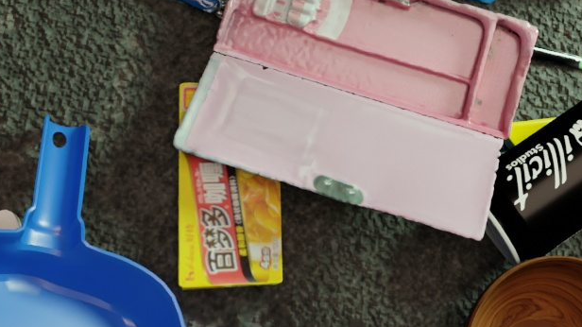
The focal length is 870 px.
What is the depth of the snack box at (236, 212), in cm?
65.0
